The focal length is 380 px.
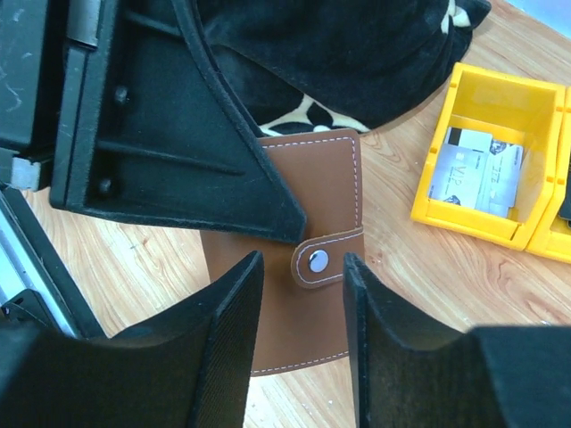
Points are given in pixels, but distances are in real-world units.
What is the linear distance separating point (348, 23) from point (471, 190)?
0.225 metres

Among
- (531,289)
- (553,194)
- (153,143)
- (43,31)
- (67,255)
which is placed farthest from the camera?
(67,255)

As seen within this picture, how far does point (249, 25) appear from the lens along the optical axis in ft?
1.246

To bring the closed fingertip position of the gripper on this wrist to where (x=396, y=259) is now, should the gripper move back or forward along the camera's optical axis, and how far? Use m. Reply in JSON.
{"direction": "forward", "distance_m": 0.264}

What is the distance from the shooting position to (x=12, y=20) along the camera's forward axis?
10.5 centimetres

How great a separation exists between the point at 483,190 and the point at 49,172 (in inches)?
16.61

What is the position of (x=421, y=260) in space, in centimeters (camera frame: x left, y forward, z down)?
(-14.9, 40.8, 5.1)

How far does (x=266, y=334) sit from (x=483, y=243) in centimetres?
32.9

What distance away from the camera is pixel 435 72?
1.545 feet

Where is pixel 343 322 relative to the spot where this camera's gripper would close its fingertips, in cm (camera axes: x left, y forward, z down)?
(-1.9, 2.3, 3.0)

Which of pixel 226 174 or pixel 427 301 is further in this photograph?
pixel 427 301

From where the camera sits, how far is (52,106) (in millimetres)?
117

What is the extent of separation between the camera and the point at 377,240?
425 millimetres

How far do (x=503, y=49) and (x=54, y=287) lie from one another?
65.3 centimetres

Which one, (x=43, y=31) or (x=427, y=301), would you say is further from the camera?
(x=427, y=301)

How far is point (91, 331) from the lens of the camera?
1.431ft

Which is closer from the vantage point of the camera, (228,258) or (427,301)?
(228,258)

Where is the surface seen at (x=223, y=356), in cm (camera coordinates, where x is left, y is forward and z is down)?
(1.4, 8.9, 3.2)

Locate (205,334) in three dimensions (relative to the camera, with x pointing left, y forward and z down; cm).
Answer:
(1.5, 7.7, 2.4)

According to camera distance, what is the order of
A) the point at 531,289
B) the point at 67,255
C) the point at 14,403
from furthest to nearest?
the point at 67,255, the point at 531,289, the point at 14,403

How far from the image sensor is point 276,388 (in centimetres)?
37.9

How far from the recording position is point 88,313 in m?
0.444

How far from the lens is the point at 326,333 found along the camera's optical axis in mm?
171

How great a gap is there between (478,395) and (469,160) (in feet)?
1.496

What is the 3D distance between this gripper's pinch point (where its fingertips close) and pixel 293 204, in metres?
0.023

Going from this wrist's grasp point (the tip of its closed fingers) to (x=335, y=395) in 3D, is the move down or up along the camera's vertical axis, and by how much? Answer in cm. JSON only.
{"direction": "down", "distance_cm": 15.7}

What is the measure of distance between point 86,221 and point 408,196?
390 mm
